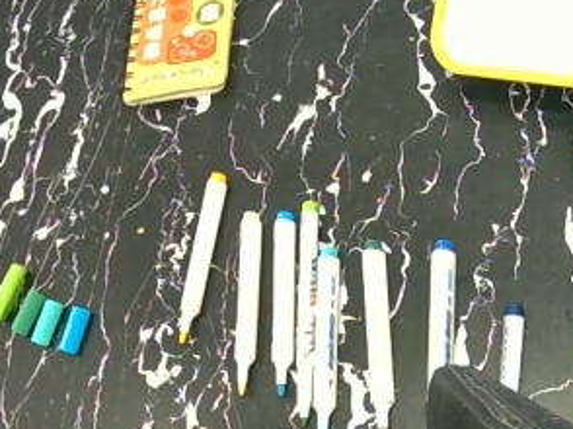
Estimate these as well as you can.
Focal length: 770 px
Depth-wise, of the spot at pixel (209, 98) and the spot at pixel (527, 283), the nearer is the spot at pixel (527, 283).
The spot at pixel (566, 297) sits 0.39 m from the camera.
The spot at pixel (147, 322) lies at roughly 0.48 m from the camera.
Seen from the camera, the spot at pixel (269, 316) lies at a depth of 0.45 m.
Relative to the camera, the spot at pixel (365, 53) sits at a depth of 0.50 m.
